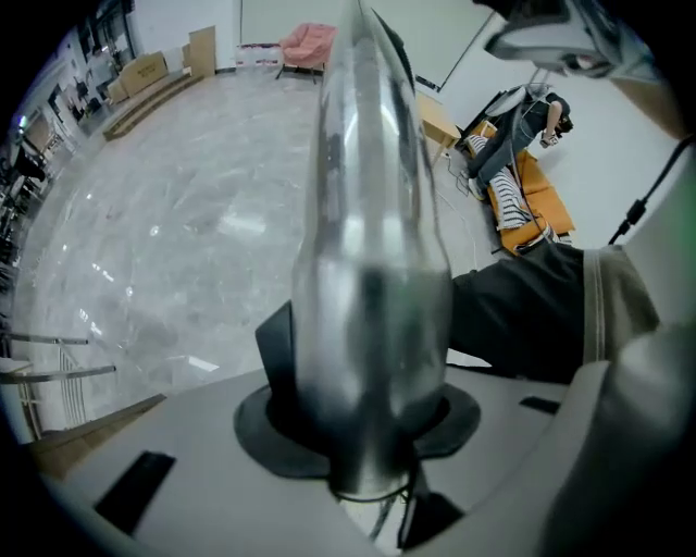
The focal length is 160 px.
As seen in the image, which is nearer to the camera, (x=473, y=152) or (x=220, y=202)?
(x=220, y=202)

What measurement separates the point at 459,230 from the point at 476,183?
2.324 ft

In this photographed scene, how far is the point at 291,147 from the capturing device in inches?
38.40

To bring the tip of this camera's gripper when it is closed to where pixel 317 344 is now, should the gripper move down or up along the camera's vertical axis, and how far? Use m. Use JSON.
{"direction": "up", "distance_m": 0.030}

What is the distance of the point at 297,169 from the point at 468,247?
1.394 metres

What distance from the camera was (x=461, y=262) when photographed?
42.62 inches

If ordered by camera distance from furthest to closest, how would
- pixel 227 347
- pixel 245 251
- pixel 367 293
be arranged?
pixel 245 251
pixel 227 347
pixel 367 293

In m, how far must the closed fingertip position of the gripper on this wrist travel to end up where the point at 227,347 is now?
0.770

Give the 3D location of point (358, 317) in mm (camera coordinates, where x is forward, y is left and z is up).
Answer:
(52, -2, -13)

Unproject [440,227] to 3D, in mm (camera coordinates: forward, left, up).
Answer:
(1112, -673, 369)

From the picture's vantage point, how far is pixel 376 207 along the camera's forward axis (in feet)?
0.181

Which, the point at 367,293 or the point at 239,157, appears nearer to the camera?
the point at 367,293

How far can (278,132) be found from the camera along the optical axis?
99.5 cm

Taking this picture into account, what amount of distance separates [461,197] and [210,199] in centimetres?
203.0

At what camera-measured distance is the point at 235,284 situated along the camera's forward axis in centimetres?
66.6

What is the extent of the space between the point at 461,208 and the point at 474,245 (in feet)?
1.240

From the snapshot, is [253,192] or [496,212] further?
[496,212]

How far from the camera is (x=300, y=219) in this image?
83.5 cm

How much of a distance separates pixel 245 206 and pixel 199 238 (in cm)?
30.2

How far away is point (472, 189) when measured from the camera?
1.371 m

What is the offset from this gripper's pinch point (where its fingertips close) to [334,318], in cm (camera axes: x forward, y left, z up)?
(-5.7, 1.3, 4.0)

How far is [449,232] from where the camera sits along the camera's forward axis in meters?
1.131

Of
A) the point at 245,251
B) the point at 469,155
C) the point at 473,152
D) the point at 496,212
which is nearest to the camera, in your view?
the point at 245,251

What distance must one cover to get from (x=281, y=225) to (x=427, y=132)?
44.50 inches

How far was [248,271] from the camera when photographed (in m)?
0.698

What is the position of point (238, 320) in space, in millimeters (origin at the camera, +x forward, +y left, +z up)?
(632, 498, -192)

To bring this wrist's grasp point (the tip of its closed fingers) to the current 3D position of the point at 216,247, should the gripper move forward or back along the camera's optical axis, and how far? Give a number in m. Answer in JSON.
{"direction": "forward", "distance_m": 0.572}
